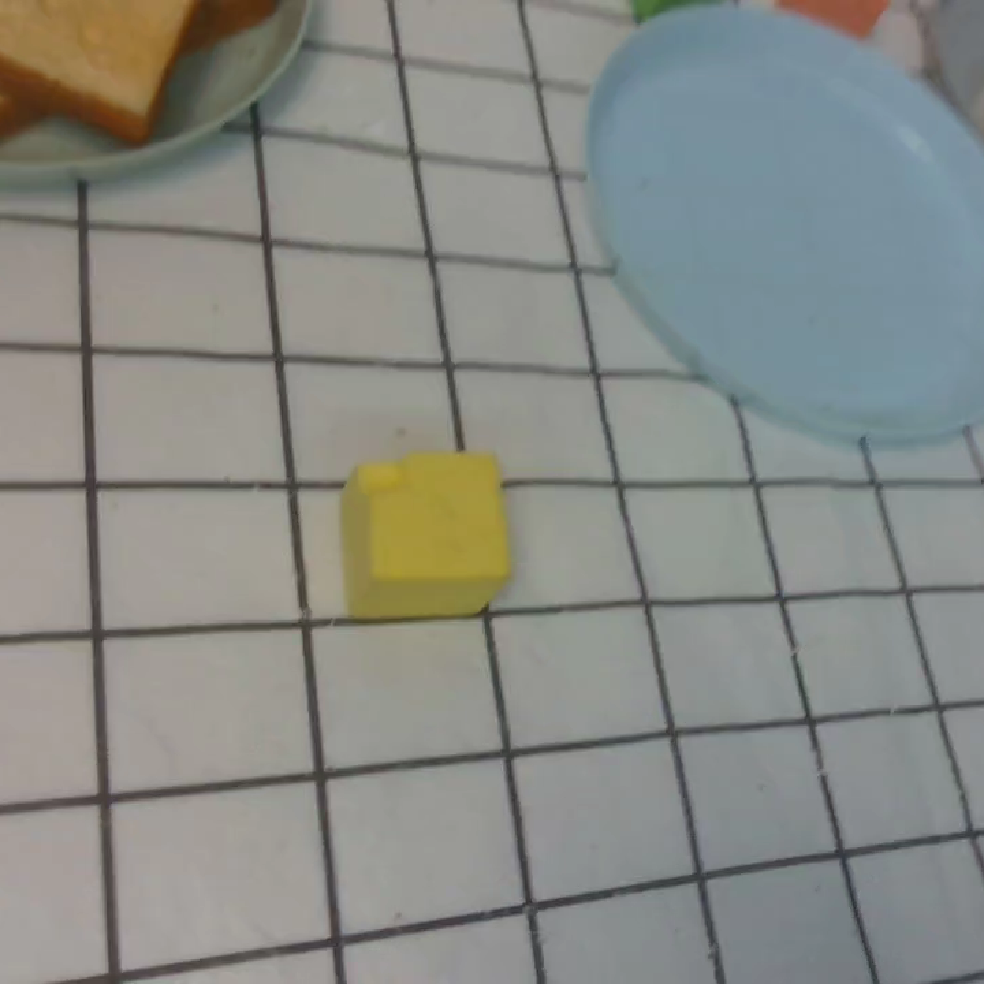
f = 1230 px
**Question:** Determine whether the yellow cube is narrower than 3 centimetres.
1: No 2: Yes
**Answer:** 1

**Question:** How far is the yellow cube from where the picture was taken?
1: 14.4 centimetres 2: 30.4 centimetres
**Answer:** 2

